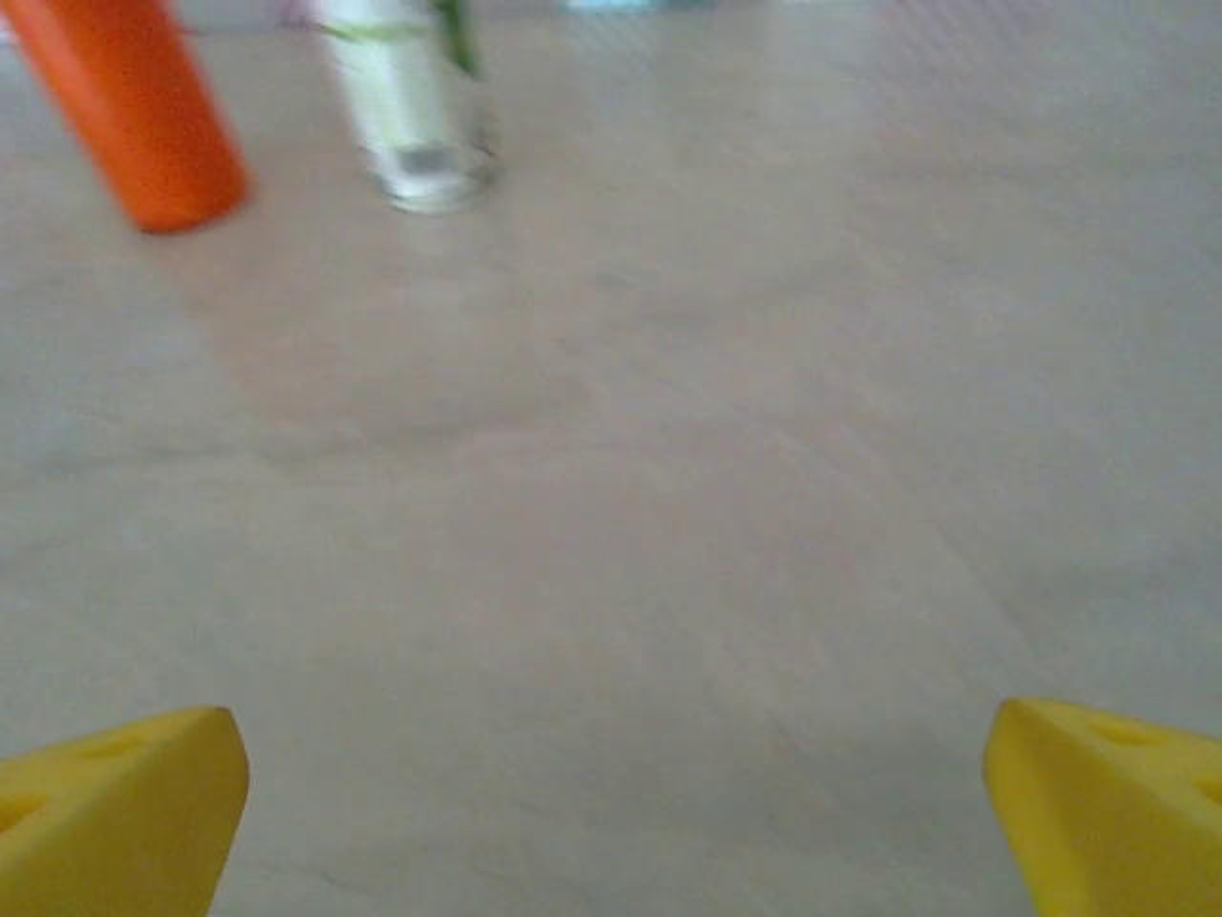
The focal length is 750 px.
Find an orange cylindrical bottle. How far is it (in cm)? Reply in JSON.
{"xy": [117, 65], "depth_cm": 25.2}
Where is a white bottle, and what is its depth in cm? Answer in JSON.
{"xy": [409, 96], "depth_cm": 25.3}
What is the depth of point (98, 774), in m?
0.072
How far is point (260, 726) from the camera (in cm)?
15.4
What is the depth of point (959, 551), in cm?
16.6
